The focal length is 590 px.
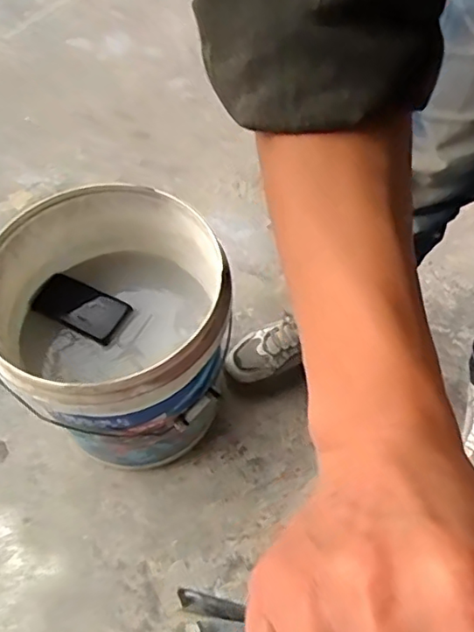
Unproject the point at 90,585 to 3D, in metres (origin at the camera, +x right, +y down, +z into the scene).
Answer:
(-0.208, 0.382, 0.866)

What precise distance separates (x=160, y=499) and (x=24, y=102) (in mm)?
951

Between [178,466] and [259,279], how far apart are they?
38.8 centimetres

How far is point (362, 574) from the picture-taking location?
157 millimetres

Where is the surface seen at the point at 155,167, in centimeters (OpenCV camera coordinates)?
(-18.0, -32.9, 129.0)

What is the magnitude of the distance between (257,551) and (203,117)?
2.974 feet

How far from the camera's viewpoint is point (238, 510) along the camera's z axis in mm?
895

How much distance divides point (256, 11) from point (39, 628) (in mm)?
859

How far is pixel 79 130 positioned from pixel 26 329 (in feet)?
2.119

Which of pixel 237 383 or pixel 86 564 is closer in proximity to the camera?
pixel 86 564

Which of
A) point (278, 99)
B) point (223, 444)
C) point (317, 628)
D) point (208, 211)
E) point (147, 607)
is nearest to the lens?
point (317, 628)

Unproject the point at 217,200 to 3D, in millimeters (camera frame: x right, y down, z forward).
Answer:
(-41, -243, 1225)

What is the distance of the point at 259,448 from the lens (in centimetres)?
95.5

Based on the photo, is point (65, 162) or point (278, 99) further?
point (65, 162)

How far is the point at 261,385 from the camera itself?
1023mm

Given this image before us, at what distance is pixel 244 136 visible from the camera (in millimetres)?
1302

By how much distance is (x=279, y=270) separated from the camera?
1.133m

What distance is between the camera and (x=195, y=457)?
95.4 cm

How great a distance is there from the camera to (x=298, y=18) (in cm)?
23.5

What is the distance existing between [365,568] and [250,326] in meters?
0.921

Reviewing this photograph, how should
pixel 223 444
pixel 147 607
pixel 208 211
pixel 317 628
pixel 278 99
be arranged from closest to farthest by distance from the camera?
1. pixel 317 628
2. pixel 278 99
3. pixel 147 607
4. pixel 223 444
5. pixel 208 211

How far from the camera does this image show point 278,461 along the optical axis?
36.84 inches
